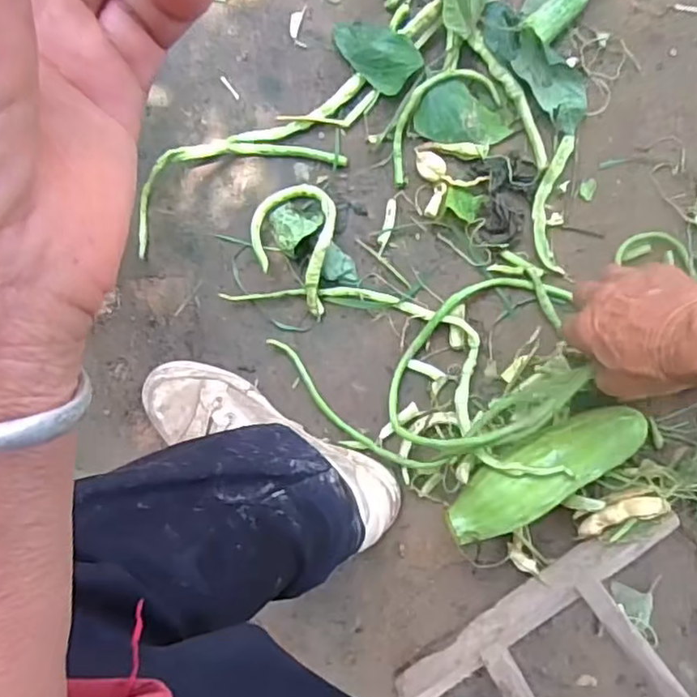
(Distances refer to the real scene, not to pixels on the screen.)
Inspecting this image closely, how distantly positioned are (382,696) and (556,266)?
41.9 centimetres

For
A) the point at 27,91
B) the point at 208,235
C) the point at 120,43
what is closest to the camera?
the point at 27,91

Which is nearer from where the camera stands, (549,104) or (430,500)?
(549,104)

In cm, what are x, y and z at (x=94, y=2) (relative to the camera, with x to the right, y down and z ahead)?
(-6.1, -8.3, 15.2)

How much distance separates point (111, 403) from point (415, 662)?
370 millimetres

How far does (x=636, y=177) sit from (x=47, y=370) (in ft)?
1.702

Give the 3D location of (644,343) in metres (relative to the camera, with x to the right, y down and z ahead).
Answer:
(0.182, -0.003, 0.393)

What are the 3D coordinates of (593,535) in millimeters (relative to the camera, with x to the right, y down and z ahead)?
(208, 159, 544)

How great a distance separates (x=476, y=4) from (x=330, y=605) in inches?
20.55

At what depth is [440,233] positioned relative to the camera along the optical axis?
54.2 cm

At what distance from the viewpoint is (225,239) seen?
557 millimetres

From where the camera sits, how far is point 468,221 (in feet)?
1.724

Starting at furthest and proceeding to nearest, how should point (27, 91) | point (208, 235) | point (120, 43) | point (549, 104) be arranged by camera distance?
1. point (208, 235)
2. point (549, 104)
3. point (120, 43)
4. point (27, 91)

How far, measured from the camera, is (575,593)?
54.8 centimetres

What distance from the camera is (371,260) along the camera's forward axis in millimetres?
548

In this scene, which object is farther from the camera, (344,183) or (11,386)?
(344,183)

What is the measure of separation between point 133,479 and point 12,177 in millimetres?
272

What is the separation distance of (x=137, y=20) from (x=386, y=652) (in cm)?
57.4

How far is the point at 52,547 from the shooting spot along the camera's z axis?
0.135m

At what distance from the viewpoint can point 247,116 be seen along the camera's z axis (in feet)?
1.793

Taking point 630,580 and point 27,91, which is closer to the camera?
point 27,91

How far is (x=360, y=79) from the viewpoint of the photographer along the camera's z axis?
0.520 m

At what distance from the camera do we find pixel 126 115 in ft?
0.509
